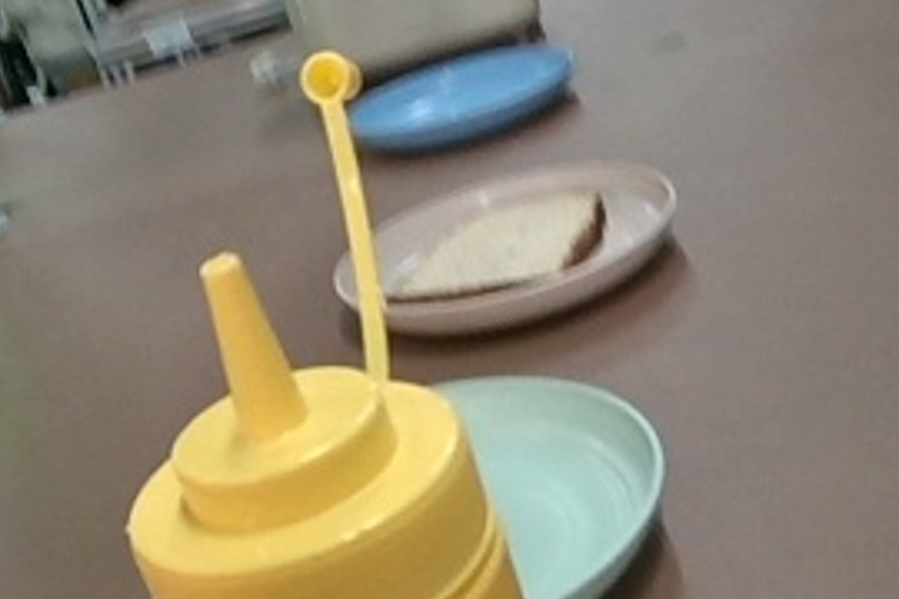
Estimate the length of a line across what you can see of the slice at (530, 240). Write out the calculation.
True size ≈ 11.6 cm
Edges: (406, 272), (603, 222)
Size in pixels = √((603 - 406)² + (272 - 222)²) = 203 px
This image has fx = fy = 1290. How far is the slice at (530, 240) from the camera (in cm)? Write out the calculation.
Distance = focal length · true size / size in pixels = 1290 · 11.6 / 203 = 73.7 cm
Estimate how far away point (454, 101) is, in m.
1.100
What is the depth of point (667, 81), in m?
1.008
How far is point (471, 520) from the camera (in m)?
0.217
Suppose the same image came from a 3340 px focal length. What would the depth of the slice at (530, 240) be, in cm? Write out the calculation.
Distance = focal length · true size / size in pixels = 3340 · 11.6 / 203 = 190.9 cm
